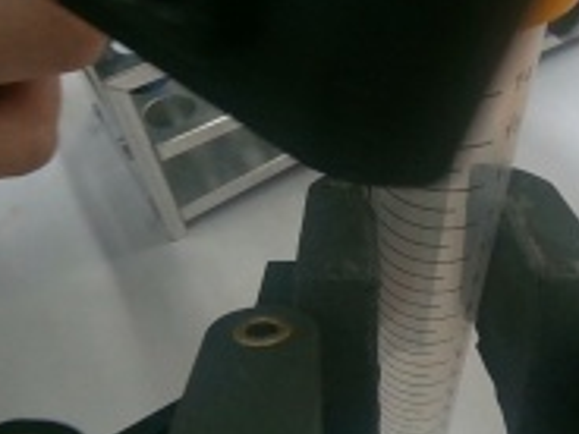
- What's the distance from my viewpoint to pixel 14,180?
A. 1.242 m B. 0.301 m C. 0.612 m
- B
- Pixel 20,338 to pixel 14,180, how far?
A. 0.121 m B. 0.173 m C. 0.059 m D. 0.084 m
- D
- What's the z-distance of pixel 221,256 from the camera?
A. 0.253 m B. 0.486 m
- A
- Is distance camera to pixel 29,193 smaller than 0.6 m?
A. Yes B. No
- A
- In this image, is pixel 36,375 over 0.4 m away from the camera?
A. Yes B. No
- B
- Depth of pixel 20,338 from the viewer?
A. 0.115 m B. 0.243 m
- B
- What's the camera depth reading for pixel 174,290?
A. 0.246 m B. 0.524 m C. 1.118 m D. 2.386 m
- A
- How long would a straight line from pixel 102,287 to pixel 221,256 be?
A. 0.043 m B. 0.011 m C. 0.028 m D. 0.018 m
- A
